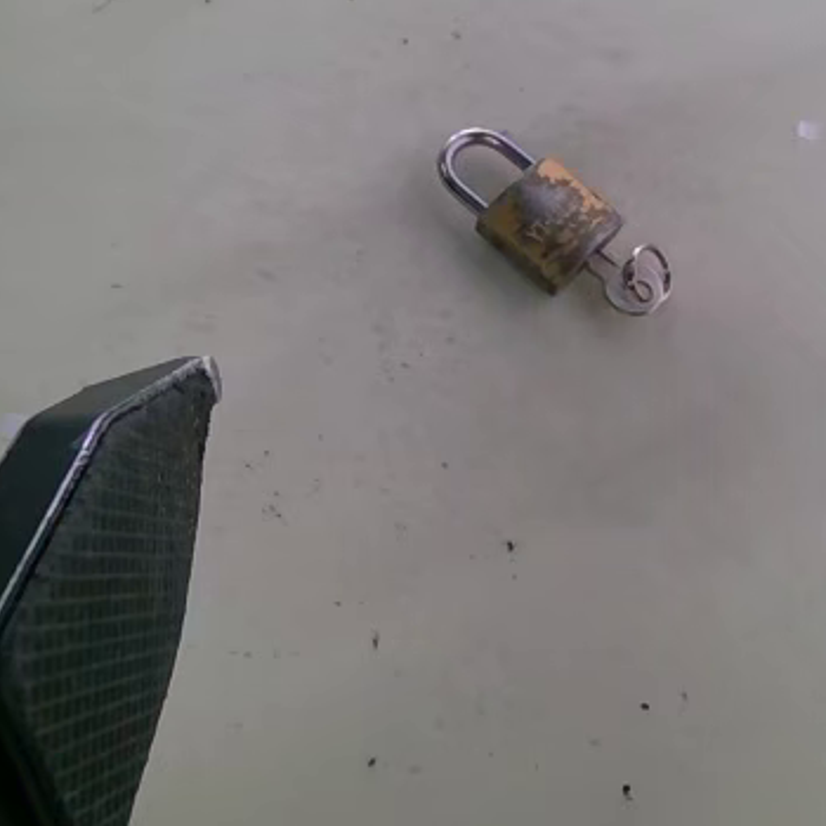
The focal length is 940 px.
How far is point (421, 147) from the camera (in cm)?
21.7
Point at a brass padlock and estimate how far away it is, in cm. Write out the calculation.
Position in the image: (551, 225)
Endpoints: (451, 140), (650, 311)
Apparent span = sqrt((650 - 451)^2 + (311 - 140)^2) = 262 px
True span ≈ 6.0 cm
Depth = focal length * true span / apparent span = 940 * 6.0 / 262 = 21.5 cm
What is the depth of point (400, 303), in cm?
20.1
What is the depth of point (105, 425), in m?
0.07
